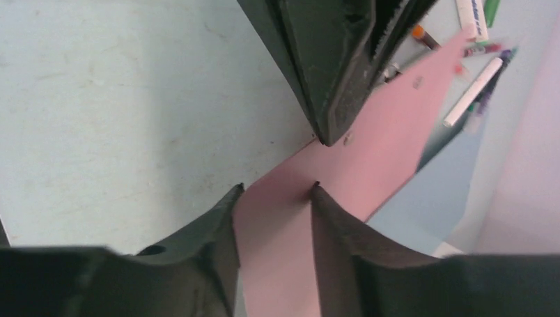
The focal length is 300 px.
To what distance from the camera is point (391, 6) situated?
73mm

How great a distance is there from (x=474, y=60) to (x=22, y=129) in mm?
440

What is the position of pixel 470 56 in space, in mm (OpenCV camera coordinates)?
(229, -122, 356)

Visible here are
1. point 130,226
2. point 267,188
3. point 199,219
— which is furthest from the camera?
point 130,226

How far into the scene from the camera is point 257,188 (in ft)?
0.386

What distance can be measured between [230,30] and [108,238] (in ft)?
0.474

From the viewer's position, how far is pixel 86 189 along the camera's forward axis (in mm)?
162

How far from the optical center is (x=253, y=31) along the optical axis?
18.7 centimetres

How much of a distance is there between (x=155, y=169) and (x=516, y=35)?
1.639ft

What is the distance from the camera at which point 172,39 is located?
16.2 cm

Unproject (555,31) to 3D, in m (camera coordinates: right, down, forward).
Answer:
(0.447, -0.207, 0.481)

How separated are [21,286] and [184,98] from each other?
0.513 ft

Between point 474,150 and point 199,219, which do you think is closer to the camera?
point 199,219

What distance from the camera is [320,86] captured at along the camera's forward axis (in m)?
0.087

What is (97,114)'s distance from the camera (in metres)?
0.154

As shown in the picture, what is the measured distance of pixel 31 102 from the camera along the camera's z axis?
13.7 centimetres

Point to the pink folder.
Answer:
(386,127)

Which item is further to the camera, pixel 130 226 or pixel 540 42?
pixel 540 42
